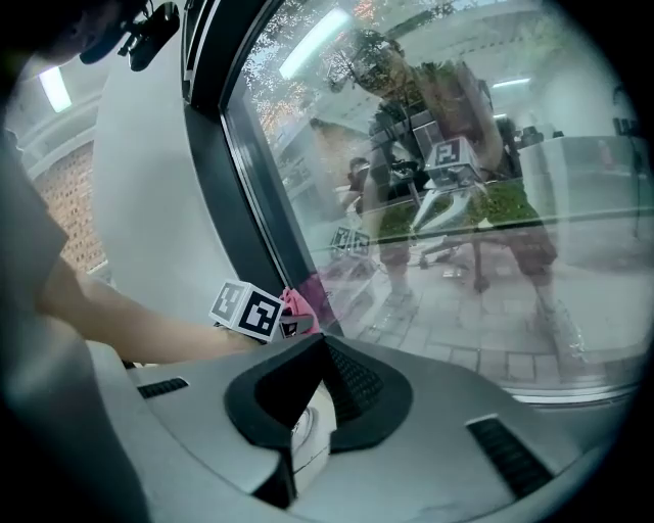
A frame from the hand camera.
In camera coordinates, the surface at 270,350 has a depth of 7.5 centimetres.
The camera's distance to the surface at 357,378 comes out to 6.7 centimetres.
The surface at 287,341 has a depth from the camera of 9.0 centimetres.
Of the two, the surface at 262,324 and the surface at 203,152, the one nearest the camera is the surface at 262,324.
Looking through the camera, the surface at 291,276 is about 42.7 centimetres away.
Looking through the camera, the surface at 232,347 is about 17.7 centimetres away.
